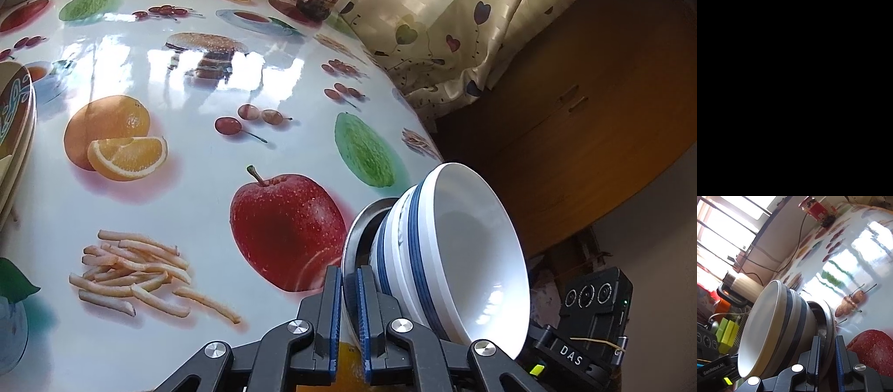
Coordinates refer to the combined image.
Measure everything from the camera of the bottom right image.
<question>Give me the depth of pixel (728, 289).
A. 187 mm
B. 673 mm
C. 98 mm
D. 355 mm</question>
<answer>B</answer>
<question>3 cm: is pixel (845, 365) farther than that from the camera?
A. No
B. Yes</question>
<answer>B</answer>
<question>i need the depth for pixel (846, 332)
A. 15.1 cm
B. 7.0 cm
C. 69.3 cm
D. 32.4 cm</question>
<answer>A</answer>
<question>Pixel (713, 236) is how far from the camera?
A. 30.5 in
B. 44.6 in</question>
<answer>A</answer>
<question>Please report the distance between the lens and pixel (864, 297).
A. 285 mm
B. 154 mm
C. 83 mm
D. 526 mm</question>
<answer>B</answer>
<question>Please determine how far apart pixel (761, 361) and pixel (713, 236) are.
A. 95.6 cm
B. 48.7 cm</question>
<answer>A</answer>
